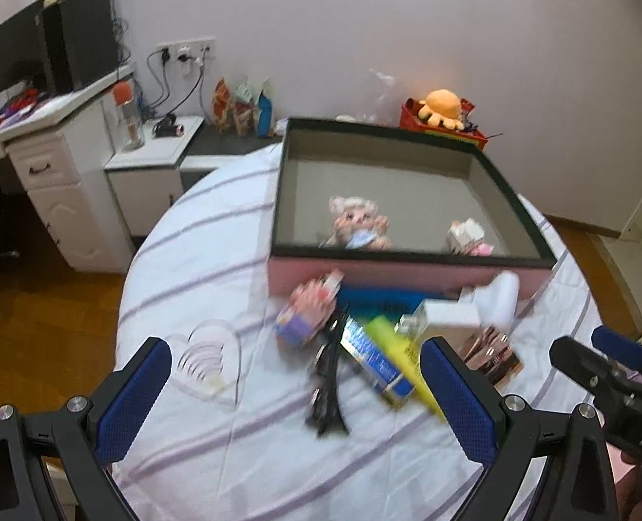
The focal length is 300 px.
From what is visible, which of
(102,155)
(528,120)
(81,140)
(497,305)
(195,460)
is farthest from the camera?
(528,120)

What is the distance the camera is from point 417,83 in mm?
1048

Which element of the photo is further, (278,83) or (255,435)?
(278,83)

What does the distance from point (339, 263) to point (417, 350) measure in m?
0.092

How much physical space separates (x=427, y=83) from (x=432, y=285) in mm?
1160

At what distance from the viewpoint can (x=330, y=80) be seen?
1.042 m

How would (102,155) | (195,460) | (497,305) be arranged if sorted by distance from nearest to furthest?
(195,460), (497,305), (102,155)

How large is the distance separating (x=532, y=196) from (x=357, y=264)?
187.8 cm

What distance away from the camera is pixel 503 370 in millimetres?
168

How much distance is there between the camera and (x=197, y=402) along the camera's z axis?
17.7 cm

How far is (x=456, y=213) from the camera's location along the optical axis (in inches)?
13.88

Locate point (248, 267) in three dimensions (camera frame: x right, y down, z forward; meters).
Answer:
(-0.064, 0.006, 0.261)

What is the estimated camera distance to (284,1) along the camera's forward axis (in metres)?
0.788

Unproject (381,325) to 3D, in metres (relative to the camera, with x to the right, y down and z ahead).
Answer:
(0.047, 0.050, 0.227)

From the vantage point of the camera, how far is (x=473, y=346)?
18.8cm

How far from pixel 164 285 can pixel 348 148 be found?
291 millimetres

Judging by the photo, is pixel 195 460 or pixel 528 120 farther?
pixel 528 120

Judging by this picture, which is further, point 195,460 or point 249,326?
point 249,326

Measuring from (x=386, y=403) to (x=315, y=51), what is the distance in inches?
46.31

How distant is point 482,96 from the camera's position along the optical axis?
1.071 m

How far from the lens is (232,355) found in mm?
205

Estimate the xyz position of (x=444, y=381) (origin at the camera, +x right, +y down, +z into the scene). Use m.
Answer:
(0.043, 0.042, 0.092)

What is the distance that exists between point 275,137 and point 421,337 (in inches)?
41.40
